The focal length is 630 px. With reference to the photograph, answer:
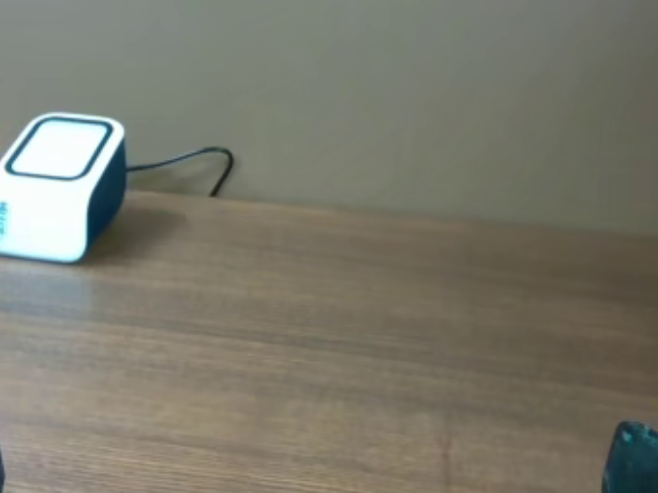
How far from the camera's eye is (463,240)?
1.992 feet

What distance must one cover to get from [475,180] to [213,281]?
0.292 m

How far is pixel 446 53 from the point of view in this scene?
0.582 meters

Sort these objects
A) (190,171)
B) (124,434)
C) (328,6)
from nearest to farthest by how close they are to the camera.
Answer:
(124,434), (328,6), (190,171)

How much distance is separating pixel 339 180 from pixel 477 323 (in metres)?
0.229

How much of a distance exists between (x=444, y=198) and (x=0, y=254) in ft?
1.371

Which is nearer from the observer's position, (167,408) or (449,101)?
(167,408)

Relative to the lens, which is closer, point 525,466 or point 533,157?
point 525,466

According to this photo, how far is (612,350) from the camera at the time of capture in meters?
0.468

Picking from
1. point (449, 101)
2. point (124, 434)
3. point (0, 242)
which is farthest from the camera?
point (449, 101)

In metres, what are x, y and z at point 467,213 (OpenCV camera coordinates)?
(0.143, -0.035, 0.657)

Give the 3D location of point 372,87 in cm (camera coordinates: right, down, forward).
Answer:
(4.2, -15.3, 60.0)

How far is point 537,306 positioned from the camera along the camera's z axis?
0.513 meters

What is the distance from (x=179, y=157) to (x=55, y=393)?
0.322 m

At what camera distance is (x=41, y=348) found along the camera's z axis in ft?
1.335

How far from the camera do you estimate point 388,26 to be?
57.3 centimetres

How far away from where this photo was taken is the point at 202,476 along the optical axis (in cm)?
33.0

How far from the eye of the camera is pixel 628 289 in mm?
554

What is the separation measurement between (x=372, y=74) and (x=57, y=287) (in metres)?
0.339

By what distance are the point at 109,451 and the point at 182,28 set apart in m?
0.399

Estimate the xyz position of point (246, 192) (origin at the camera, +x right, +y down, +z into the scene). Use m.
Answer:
(-0.086, -0.057, 0.654)

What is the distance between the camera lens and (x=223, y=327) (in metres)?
0.449
